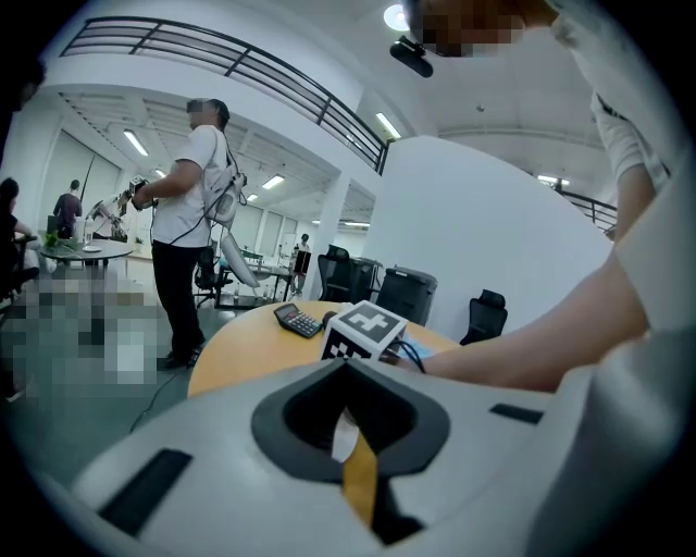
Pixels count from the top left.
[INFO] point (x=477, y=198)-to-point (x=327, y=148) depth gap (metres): 0.33
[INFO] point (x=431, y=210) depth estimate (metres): 2.27
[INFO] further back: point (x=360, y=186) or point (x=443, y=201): point (x=360, y=186)
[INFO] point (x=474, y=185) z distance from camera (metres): 1.84
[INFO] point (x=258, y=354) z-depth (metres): 0.33
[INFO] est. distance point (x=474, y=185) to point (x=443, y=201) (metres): 0.54
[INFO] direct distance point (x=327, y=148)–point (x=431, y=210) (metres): 1.86
